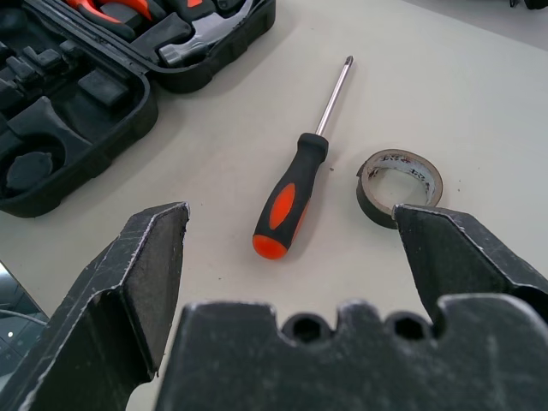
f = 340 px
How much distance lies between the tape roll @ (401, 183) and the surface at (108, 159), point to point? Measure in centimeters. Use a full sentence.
The direct distance between the tape roll @ (401, 183) and the surface at (108, 159) works out to 20.3 cm.
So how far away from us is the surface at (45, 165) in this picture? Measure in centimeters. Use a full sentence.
From the lens, the surface at (45, 165) is about 23.4 cm away.
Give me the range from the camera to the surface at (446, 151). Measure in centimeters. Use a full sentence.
The range from the camera to the surface at (446, 151) is 22.9 cm.
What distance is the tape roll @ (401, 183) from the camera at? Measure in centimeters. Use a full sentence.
The tape roll @ (401, 183) has a depth from the camera of 21.8 cm.
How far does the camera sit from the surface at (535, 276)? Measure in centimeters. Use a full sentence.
Relative to the camera, the surface at (535, 276) sits at a depth of 6.0 cm.
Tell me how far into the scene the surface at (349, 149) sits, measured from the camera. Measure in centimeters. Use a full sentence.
The surface at (349, 149) appears at a camera distance of 23.9 cm.
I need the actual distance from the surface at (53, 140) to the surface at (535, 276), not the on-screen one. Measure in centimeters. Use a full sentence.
The direct distance between the surface at (53, 140) and the surface at (535, 276) works out to 27.8 cm.
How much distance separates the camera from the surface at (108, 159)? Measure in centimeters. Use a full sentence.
Looking through the camera, the surface at (108, 159) is about 24.4 cm away.
